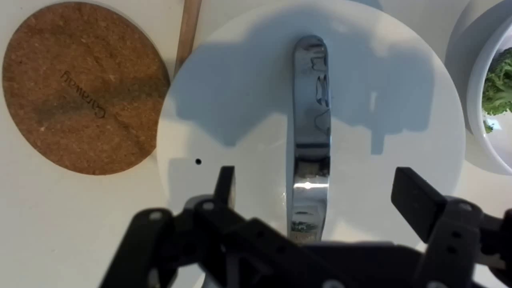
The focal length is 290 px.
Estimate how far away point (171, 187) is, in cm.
20.6
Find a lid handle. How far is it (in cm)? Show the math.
Location: (311, 128)
Edge pixels: (293, 138), (330, 139)
Size in the image = √((330 - 293)² + (139 - 138)²) = 37 px
Physical size ≈ 2.1 cm
Depth = focal length × physical size / size in the image = 290 × 2.1 / 37 = 16.5 cm
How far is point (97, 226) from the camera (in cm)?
35.4
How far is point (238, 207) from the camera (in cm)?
21.0
